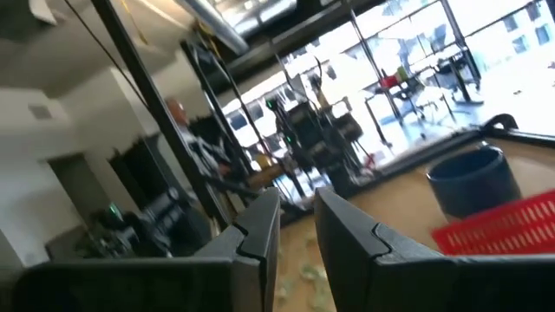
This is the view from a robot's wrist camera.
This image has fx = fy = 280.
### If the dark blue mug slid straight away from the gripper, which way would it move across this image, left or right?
Right.

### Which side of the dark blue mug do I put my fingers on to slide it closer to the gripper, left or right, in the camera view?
Right.

